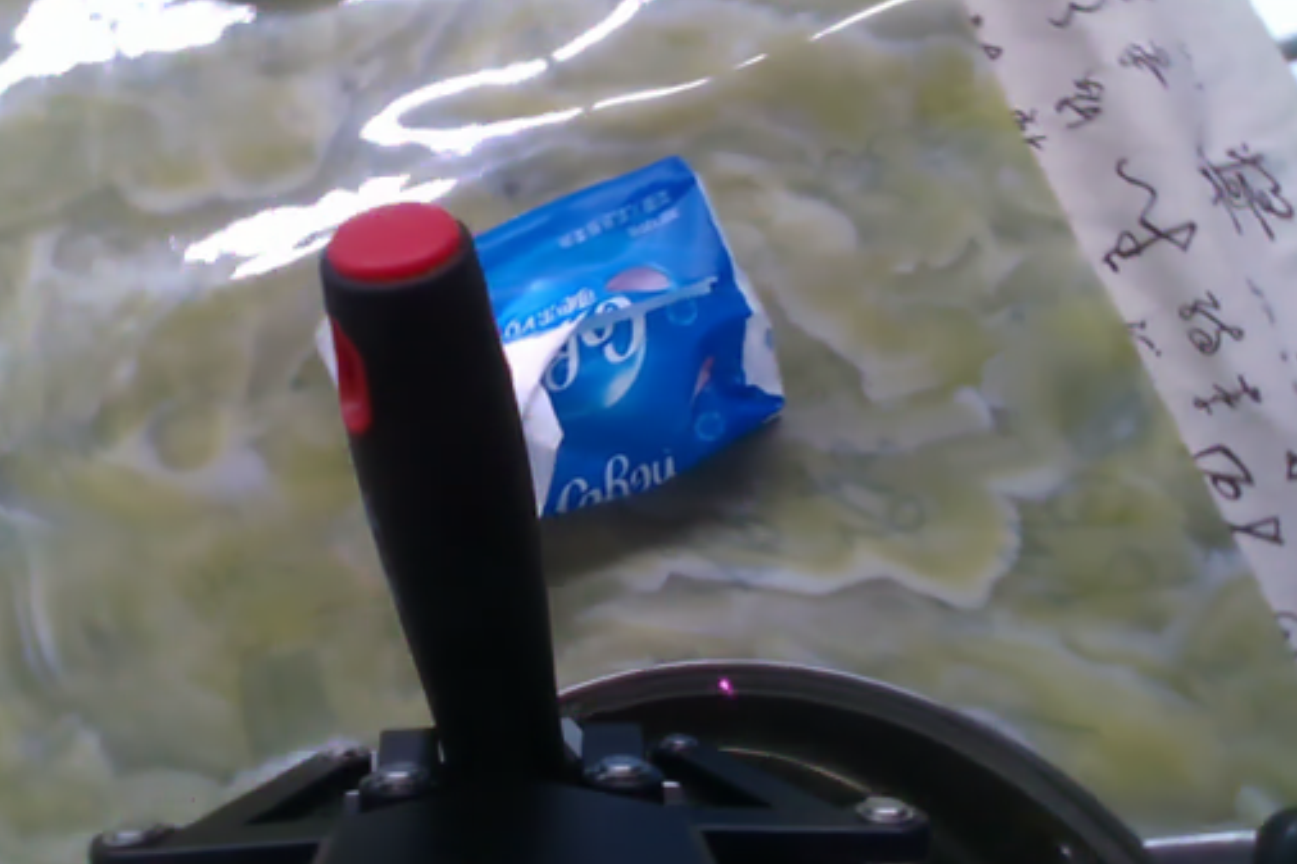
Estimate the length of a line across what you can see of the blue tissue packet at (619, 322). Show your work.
True size: about 10.4 cm
Edges: (572, 196), (675, 472)
Apparent size = sqrt((675 - 572)^2 + (472 - 196)^2) = 295 px
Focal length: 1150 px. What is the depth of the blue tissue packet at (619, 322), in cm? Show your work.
Depth = focal length * true size / apparent size = 1150 * 10.4 / 295 = 40.5 cm
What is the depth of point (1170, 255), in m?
0.409
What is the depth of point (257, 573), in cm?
42.8
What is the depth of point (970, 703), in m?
0.398
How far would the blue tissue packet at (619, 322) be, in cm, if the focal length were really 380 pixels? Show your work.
Depth = focal length * true size / apparent size = 380 * 10.4 / 295 = 13.4 cm
